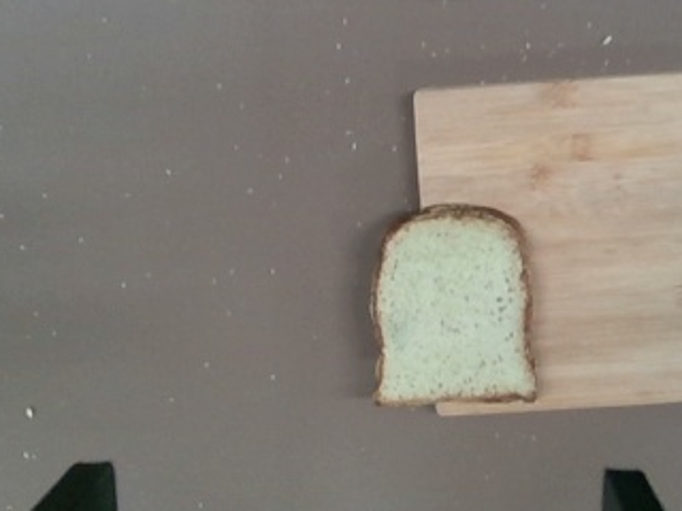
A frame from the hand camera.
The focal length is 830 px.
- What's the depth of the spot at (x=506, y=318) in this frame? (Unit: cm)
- Around 56.1 cm
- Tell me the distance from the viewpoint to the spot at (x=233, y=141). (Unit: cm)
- Around 57.6 cm
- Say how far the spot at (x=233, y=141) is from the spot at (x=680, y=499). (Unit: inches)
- Around 17.0 in
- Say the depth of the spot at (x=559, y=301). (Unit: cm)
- Around 57.3 cm
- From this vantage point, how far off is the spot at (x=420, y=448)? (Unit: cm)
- Around 63.7 cm
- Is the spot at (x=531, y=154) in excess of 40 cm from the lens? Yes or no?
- Yes
